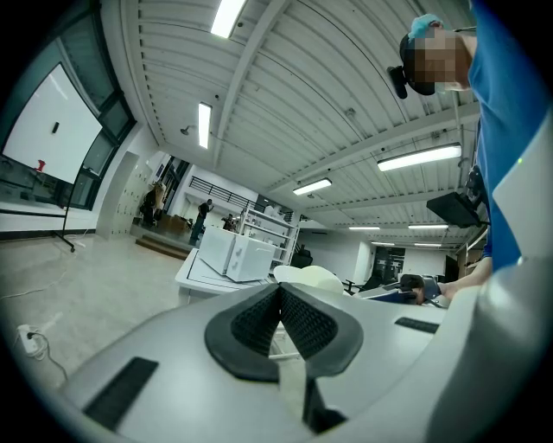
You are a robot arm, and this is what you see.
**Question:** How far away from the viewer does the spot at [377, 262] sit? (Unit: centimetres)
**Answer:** 445.3 centimetres.

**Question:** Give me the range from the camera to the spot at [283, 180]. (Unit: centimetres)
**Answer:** 338.0 centimetres.

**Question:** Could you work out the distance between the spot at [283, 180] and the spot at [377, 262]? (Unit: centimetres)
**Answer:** 502.4 centimetres.

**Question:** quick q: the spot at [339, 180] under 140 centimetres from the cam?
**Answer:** No.

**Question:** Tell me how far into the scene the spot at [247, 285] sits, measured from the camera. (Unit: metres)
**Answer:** 0.669 metres.

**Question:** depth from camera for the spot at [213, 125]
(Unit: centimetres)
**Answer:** 204.9 centimetres.

